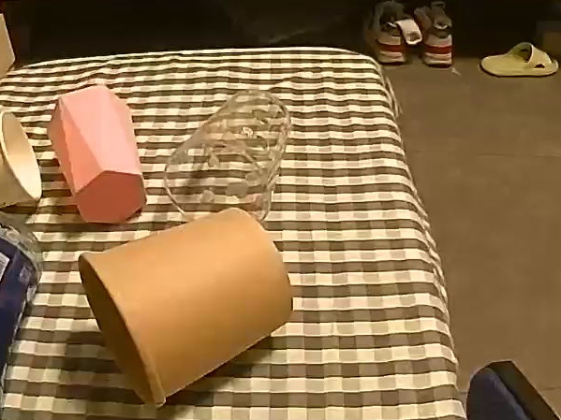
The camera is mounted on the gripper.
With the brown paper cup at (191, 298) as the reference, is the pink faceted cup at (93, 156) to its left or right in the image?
Left
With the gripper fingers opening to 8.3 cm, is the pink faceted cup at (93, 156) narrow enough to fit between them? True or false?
True
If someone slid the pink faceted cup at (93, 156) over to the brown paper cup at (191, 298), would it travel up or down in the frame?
Down
